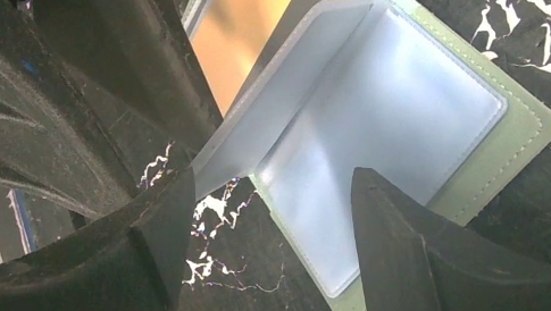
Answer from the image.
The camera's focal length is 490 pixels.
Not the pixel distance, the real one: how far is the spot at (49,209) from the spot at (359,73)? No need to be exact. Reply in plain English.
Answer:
A straight line from the spot at (49,209) to the spot at (359,73) would be 28 centimeters long.
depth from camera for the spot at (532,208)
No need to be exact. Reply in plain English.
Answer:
In this image, the depth of the spot at (532,208) is roughly 15 centimeters.
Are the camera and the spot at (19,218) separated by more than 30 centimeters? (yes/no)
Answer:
yes
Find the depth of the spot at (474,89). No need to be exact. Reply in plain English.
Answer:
The depth of the spot at (474,89) is 14 centimeters.
